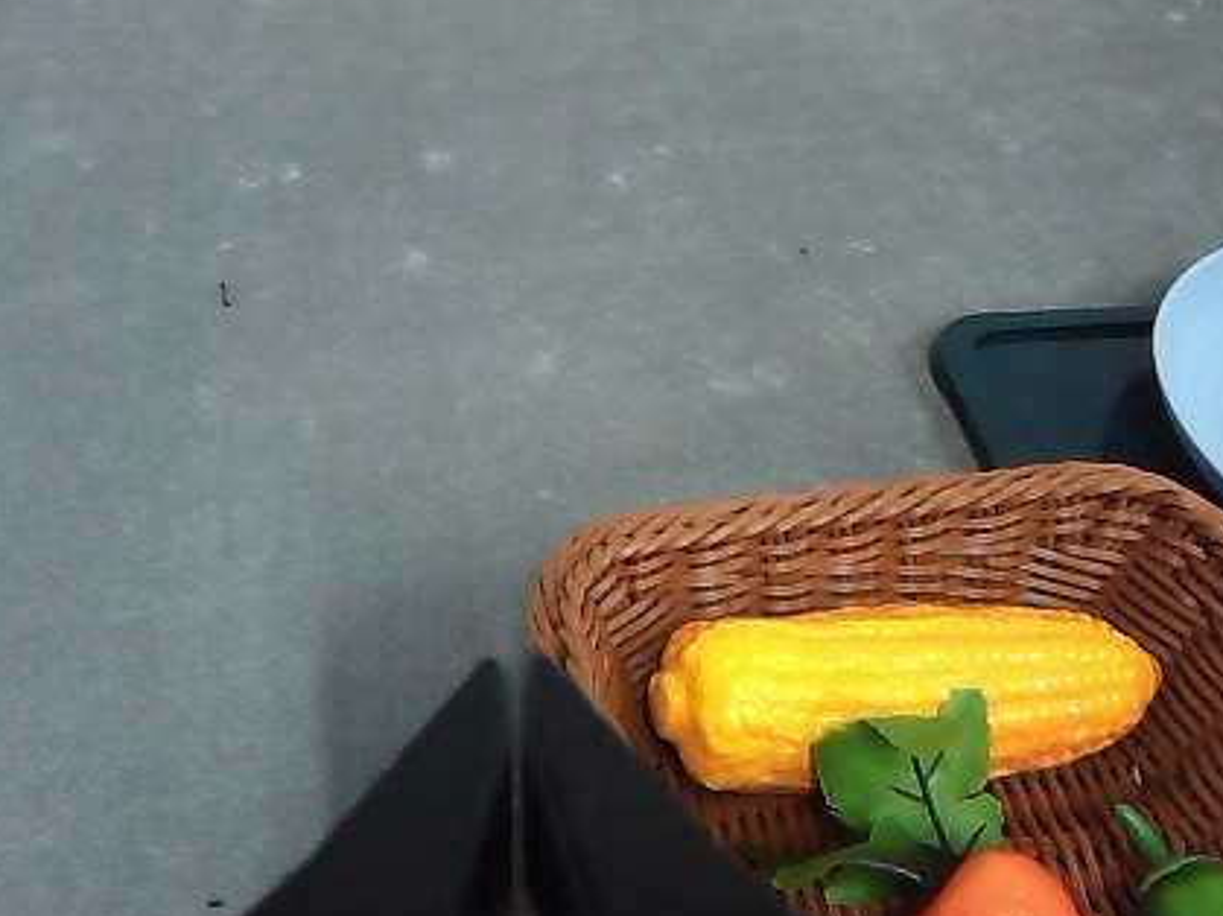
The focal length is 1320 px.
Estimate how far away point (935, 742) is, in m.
0.328
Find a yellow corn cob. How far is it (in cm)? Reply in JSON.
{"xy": [751, 692], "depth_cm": 32.9}
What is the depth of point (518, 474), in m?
0.465
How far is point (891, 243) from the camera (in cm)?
56.5
